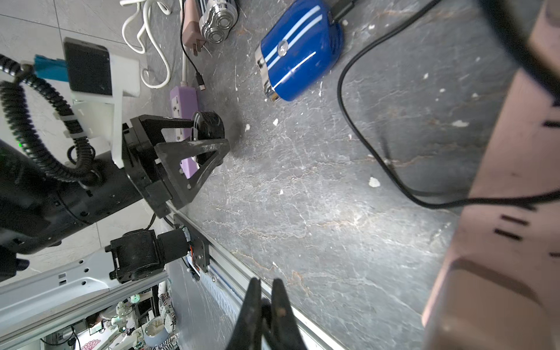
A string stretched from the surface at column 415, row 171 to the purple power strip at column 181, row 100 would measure 338 millimeters.
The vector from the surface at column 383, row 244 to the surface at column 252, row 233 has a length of 172 millimeters.
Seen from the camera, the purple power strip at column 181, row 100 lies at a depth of 332 millimeters.
